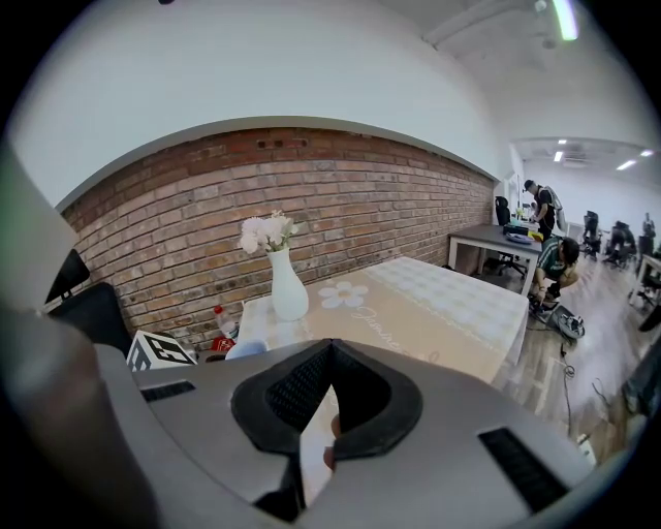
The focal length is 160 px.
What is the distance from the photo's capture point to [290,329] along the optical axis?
397 millimetres

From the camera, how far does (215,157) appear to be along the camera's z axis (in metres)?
0.49

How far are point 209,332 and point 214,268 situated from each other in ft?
1.15

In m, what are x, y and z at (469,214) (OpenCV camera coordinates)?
(1.562, -0.552, 1.392)

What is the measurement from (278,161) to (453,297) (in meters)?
0.86

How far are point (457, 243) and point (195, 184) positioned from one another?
1.90 metres

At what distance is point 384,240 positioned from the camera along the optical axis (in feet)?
3.10

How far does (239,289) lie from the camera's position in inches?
26.37

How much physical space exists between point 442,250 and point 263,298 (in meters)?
1.47

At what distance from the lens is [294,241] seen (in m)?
0.73

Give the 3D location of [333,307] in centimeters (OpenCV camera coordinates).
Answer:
(0.4, 13.8, 47.3)

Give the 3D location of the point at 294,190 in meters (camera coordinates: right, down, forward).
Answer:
(-0.170, -0.333, 0.671)

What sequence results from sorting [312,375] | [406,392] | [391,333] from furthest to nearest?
[391,333], [312,375], [406,392]

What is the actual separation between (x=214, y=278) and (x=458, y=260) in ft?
6.35

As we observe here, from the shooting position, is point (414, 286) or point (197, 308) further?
point (197, 308)

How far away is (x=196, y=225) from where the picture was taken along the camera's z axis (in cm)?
53.4

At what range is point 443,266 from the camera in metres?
1.32

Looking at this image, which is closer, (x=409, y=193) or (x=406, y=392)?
(x=406, y=392)

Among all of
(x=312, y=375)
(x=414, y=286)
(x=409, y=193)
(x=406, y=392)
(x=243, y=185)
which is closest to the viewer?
(x=406, y=392)

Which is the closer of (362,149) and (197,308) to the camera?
(197,308)

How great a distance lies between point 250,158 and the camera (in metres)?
0.56

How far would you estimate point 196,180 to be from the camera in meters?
0.49

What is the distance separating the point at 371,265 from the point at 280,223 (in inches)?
27.84
